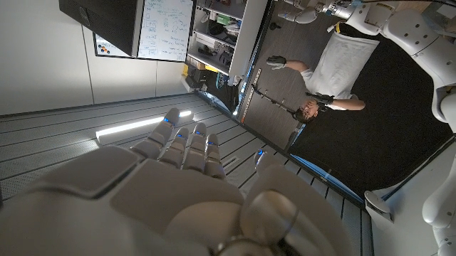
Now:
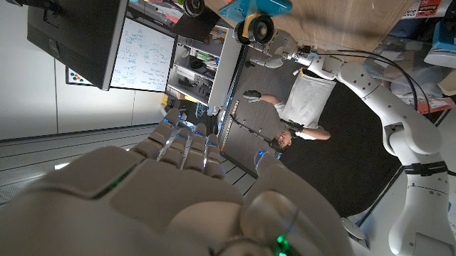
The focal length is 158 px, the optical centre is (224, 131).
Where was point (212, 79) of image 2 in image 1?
[233, 45]
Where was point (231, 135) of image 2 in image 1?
[252, 106]
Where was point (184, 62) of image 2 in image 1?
[204, 28]
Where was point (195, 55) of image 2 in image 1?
[215, 19]
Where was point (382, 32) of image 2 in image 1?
out of view
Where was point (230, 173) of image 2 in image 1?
[249, 144]
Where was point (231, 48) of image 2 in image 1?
[254, 7]
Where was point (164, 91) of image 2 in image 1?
[185, 61]
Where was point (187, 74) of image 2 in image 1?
[207, 41]
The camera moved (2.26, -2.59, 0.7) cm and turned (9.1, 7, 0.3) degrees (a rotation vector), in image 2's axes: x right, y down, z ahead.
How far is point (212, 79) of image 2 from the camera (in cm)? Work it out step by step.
Match in image 1: (233, 45)
Lens distortion: small, but non-square pixels can throw off triangulation
Depth by eye ≈ 218.9 cm
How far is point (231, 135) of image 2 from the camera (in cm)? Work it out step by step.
Match in image 1: (252, 106)
Lens distortion: small
With the camera's turn undone = (252, 106) rotated by (-9.1, -7, -0.3) degrees = (232, 131)
Parallax in y = 131 - 135 = -4 px, too small to triangulate
Depth by eye ≈ 263.9 cm
